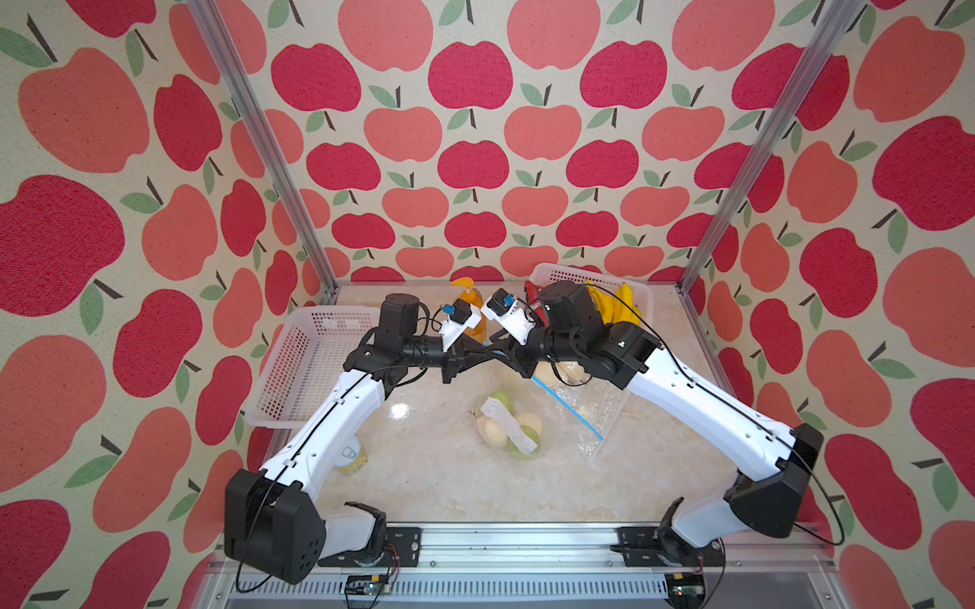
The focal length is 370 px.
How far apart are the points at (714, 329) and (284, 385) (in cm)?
122.5
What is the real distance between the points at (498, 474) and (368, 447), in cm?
31.8
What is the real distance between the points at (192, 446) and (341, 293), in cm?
62.8
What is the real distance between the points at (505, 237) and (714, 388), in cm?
79.3
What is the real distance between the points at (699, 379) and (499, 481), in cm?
53.2
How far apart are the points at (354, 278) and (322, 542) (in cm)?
94.3
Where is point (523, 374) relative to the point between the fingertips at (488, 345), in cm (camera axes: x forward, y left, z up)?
-8.1, -5.8, -4.2
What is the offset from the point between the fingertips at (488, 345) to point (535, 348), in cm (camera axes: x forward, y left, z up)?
-9.9, -7.6, 0.2
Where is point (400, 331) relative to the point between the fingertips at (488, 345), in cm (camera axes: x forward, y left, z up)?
-8.1, 14.4, 3.0
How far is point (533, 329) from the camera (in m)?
0.616
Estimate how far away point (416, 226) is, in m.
1.110
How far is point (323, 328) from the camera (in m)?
1.068
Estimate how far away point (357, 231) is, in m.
1.115
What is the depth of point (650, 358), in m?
0.486
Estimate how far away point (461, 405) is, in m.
0.965
